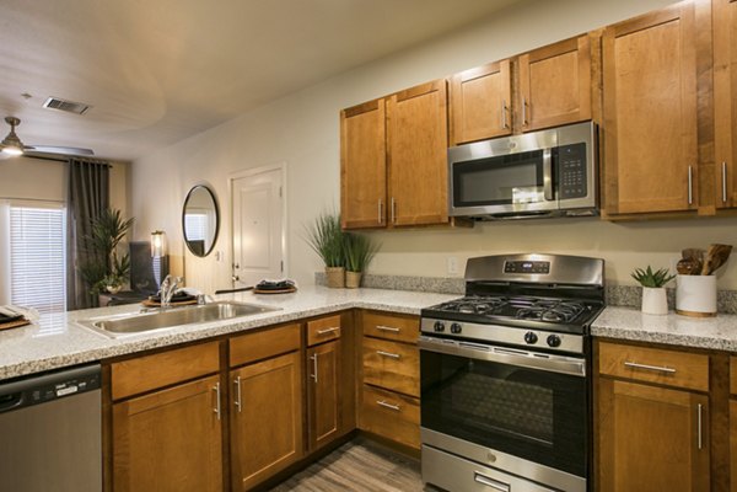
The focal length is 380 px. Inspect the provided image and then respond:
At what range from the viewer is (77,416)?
1.29 metres

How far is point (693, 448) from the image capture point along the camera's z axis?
4.53 feet

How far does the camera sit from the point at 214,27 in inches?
97.2

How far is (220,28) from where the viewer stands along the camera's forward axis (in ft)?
8.14

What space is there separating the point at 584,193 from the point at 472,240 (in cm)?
82

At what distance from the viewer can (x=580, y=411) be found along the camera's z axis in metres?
1.56

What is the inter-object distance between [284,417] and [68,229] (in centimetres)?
540

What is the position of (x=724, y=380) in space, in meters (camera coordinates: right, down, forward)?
(1.24, 0.47, 1.33)

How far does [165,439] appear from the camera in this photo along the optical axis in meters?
1.52

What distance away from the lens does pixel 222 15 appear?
7.66 ft

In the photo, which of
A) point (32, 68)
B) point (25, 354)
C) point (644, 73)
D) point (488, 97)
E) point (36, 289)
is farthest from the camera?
point (36, 289)

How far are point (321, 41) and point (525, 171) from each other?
5.58 ft

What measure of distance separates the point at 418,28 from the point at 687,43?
151 centimetres

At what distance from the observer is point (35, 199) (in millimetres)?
5355

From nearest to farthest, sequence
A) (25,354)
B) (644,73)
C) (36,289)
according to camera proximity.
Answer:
(25,354)
(644,73)
(36,289)

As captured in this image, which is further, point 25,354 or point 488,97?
point 488,97

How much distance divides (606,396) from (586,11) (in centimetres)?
198

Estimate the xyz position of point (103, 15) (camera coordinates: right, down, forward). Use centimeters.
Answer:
(-158, -137, 228)

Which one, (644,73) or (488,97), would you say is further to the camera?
(488,97)

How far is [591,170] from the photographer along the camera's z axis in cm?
181

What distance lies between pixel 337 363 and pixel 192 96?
2.88m

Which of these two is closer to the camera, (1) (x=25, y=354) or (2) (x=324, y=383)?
(1) (x=25, y=354)

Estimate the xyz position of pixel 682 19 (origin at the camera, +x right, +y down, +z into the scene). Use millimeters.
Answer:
(1343, -970, 1637)
